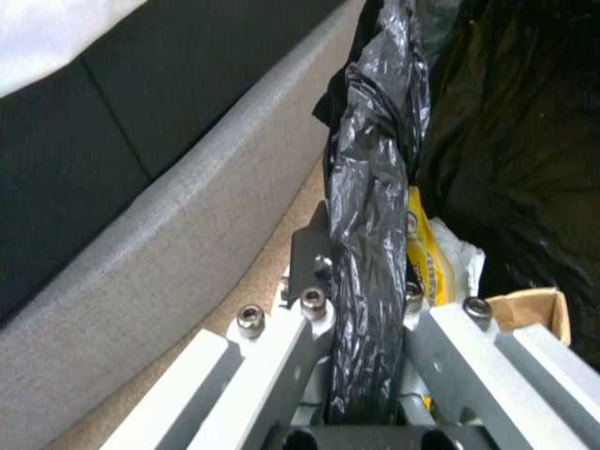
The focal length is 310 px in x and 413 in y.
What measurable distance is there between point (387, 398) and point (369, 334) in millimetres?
16

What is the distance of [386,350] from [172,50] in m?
0.315

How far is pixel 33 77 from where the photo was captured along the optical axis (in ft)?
0.736

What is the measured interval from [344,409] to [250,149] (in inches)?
13.89

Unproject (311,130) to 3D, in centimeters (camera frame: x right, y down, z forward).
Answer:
(2.3, -12.8, 54.2)

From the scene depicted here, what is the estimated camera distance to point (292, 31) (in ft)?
1.429

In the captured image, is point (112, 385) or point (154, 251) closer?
point (154, 251)

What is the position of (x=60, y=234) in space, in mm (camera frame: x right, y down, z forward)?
(-236, 5, 298)

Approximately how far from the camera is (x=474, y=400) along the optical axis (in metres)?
0.074

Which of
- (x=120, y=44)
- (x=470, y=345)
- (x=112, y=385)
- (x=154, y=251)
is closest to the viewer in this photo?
(x=470, y=345)

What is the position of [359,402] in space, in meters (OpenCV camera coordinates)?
(0.019, 0.042, 0.096)

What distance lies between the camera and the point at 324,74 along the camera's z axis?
20.25 inches

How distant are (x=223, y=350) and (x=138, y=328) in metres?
0.398

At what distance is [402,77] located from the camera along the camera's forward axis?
0.120 meters

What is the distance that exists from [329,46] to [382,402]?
0.478 m

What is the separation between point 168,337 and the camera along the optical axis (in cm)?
48.2

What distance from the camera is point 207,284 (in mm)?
478

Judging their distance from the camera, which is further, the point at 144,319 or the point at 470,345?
the point at 144,319

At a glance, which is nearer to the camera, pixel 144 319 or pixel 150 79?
pixel 150 79

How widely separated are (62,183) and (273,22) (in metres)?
0.282

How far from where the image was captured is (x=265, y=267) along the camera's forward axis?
54.8cm

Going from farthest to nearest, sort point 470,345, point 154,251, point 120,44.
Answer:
point 154,251, point 120,44, point 470,345

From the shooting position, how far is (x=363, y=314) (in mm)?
98
